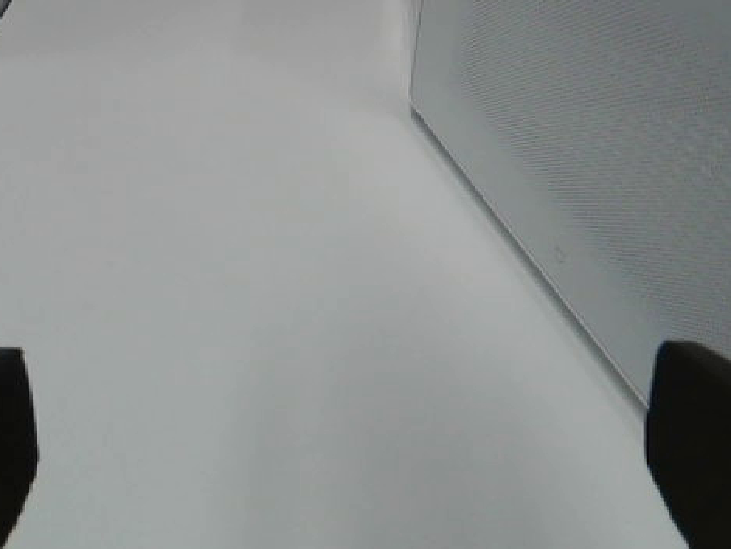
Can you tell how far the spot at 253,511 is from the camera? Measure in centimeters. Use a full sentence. The range from the camera to the spot at 253,511 is 35.9 cm.
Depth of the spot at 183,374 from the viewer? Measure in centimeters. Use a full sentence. From where the picture was taken, the spot at 183,374 is about 39.9 cm away.
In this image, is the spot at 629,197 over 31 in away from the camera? no
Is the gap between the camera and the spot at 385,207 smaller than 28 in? yes
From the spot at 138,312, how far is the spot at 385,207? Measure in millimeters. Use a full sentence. In the real scene, the spot at 138,312 and the spot at 385,207 are separated by 158 mm, point to point.
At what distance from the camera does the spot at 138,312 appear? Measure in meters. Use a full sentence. In camera coordinates, the spot at 138,312 has a depth of 0.421 m.
